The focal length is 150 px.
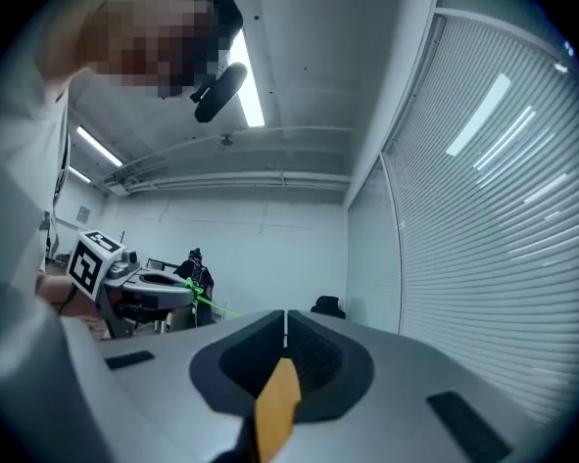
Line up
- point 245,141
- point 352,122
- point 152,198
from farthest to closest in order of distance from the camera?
1. point 152,198
2. point 245,141
3. point 352,122

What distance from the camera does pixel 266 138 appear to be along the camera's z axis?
2354mm

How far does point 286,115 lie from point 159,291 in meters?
2.758

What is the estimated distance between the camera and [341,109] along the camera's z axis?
1.855 meters

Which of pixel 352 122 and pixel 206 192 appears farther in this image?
pixel 206 192

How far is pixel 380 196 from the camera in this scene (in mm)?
1145

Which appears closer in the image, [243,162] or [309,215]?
[309,215]

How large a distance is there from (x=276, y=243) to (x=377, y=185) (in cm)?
160.8

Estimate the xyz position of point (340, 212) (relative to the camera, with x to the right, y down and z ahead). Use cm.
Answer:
(85.1, -31.3, 240.5)

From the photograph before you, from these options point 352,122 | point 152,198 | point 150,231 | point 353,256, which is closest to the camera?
point 353,256

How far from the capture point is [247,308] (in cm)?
200.2

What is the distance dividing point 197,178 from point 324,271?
8.561 ft

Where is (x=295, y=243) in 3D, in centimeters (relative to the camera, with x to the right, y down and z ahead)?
(9.2, 18.3, 229.0)

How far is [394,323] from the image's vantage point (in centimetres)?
71.9

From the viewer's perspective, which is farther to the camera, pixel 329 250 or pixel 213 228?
pixel 213 228

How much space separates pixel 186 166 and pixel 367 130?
355.8 centimetres

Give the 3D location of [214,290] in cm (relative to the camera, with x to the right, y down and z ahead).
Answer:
(-121.0, 94.4, 210.9)

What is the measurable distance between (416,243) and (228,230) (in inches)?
98.48

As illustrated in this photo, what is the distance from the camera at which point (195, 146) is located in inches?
98.98

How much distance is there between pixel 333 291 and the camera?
1986mm

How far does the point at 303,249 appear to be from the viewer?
2244mm

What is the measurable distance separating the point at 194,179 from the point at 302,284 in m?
2.540

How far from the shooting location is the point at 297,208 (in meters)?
2.501
